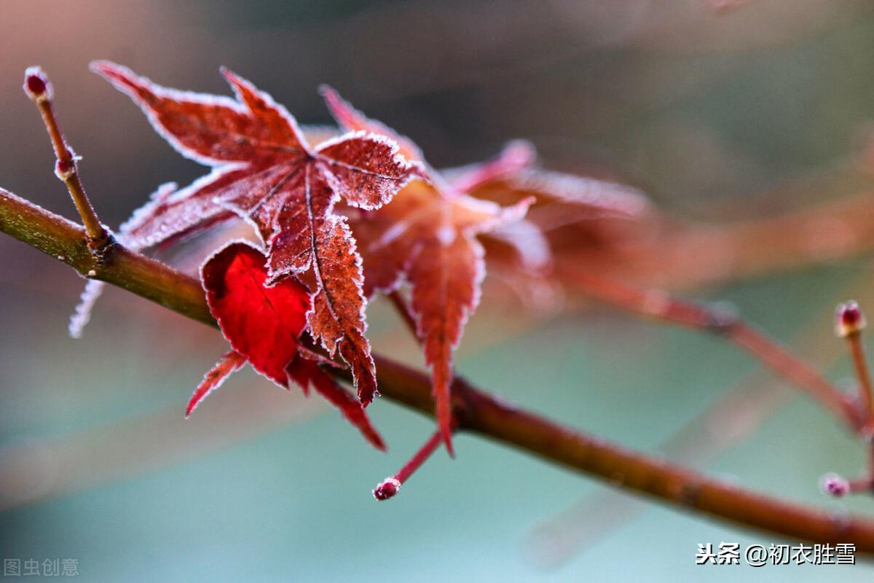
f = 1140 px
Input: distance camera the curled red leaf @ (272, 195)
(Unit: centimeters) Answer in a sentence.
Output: In this image, the depth of the curled red leaf @ (272, 195) is roughly 12.9 centimeters.
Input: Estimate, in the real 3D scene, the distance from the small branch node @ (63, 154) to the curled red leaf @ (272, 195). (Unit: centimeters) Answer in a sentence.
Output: The straight-line distance between the small branch node @ (63, 154) and the curled red leaf @ (272, 195) is 2.4 centimeters.
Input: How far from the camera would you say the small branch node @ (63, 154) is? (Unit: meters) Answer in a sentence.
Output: Seen from the camera, the small branch node @ (63, 154) lies at a depth of 0.116 meters.
